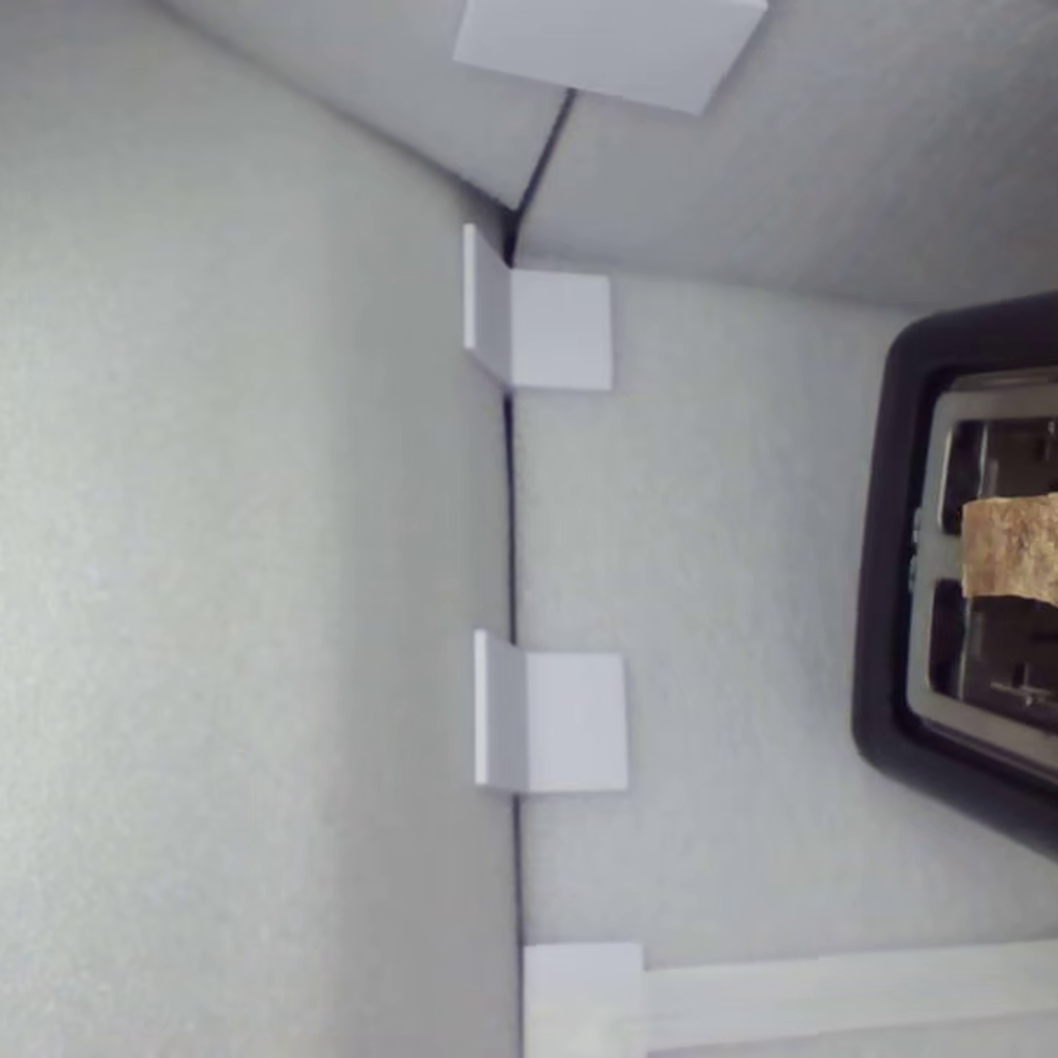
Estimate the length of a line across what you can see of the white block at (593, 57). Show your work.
Actual span ≈ 12.0 cm
Edge pixels: (454, 57), (738, 57)
Span in pixels = 738 − 454 = 284 px
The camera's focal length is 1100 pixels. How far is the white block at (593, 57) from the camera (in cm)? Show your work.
Distance from the camera = focal length × actual span ÷ span in pixels = 1100 × 12.0 ÷ 284 = 46.5 cm
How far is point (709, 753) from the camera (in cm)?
57.4
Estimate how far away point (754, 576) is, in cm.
60.7
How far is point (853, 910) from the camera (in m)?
0.58
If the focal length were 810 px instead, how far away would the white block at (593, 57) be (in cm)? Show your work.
Distance from the camera = focal length × actual span ÷ span in pixels = 810 × 12.0 ÷ 284 = 34.2 cm
